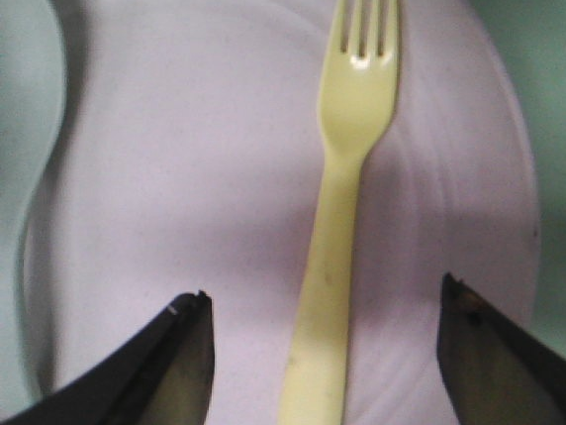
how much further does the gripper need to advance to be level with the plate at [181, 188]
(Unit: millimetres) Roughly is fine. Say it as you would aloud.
sixty-seven millimetres

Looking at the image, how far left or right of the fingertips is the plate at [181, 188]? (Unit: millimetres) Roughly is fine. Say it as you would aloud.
fifty-one millimetres left

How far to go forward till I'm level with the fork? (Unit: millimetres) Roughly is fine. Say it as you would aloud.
sixty-nine millimetres

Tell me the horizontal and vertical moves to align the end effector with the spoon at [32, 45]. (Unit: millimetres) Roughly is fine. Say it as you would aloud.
one hundred four millimetres left; fifty-eight millimetres up

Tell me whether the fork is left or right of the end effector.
right

